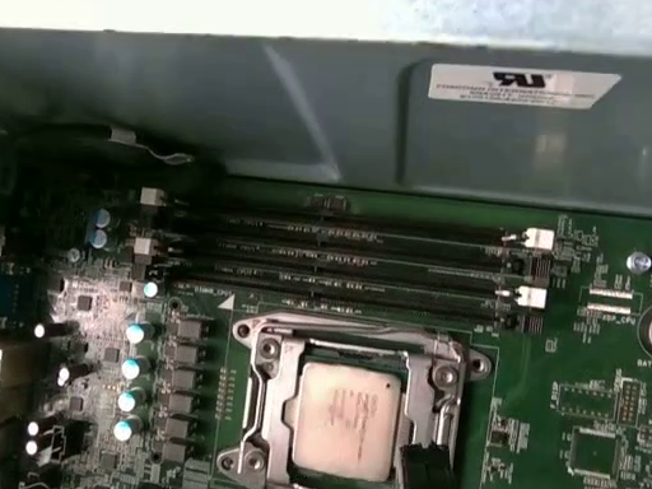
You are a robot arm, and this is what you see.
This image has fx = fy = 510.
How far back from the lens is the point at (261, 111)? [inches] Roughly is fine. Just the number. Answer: 5
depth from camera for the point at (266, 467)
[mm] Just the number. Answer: 197
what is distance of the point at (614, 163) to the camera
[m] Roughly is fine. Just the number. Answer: 0.14
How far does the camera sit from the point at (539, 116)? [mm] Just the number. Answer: 110
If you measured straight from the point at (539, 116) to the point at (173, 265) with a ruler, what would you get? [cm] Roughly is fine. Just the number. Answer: 15
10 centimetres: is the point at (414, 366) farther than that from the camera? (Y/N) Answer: Y.
